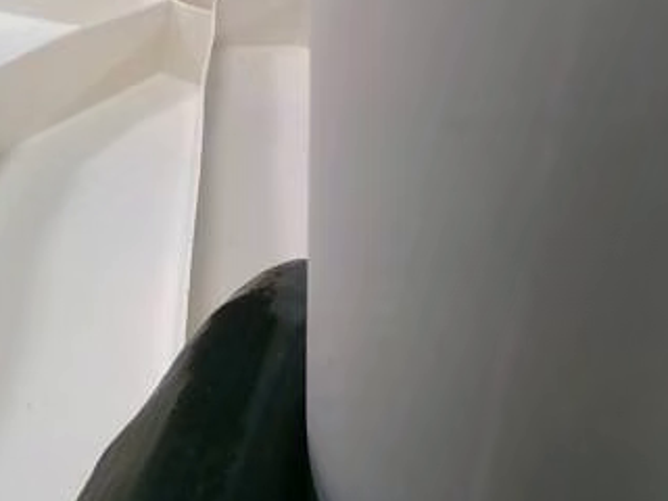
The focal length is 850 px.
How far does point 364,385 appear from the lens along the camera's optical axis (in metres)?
0.058

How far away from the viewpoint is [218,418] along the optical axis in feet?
0.208

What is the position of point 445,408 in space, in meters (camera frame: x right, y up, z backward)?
(0.007, -0.010, -0.055)

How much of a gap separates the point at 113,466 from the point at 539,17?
0.141 feet

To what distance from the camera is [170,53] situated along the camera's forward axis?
301 mm

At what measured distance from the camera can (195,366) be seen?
0.221 feet

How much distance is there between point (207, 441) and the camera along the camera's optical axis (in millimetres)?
62

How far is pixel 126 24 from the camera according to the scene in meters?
0.282

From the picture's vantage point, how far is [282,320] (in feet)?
0.232

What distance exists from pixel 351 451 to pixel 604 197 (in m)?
0.026

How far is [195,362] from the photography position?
6.8 centimetres

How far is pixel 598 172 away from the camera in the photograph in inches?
1.99

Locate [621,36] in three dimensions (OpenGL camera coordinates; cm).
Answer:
(1.6, 1.2, -4.6)

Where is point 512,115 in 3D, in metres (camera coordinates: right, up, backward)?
(0.011, 0.008, -0.050)
